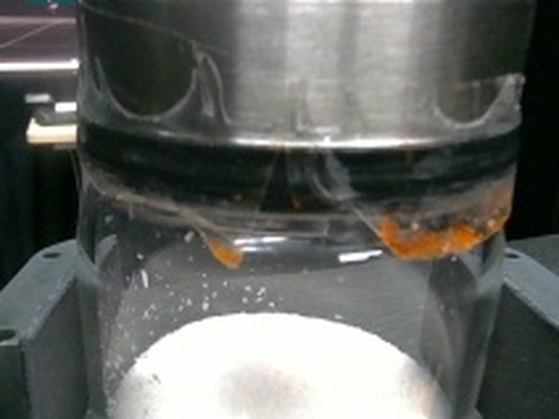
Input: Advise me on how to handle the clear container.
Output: Grip gently; it may be breakable.
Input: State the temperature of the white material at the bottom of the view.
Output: Can't tell from a photo.
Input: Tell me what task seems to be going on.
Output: Possibly gripping or opening a container.
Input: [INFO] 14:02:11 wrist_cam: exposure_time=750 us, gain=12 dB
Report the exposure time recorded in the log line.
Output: The log line gives an exposure time of 750 us.
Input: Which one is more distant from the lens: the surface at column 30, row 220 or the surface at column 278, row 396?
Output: The surface at column 30, row 220 is further.
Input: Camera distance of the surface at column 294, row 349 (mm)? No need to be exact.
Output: 65 mm or so.
